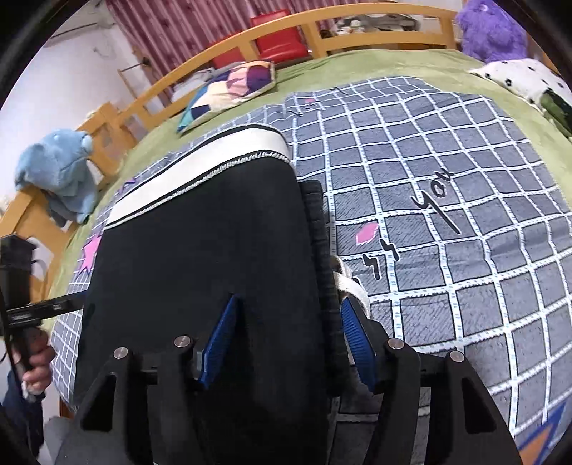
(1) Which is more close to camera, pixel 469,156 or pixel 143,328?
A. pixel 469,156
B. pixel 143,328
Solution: B. pixel 143,328
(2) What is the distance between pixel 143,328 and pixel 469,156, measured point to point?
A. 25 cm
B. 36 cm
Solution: B. 36 cm
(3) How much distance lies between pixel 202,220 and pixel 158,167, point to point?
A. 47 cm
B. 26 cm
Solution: A. 47 cm
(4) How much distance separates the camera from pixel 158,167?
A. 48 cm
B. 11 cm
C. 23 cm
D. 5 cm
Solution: A. 48 cm
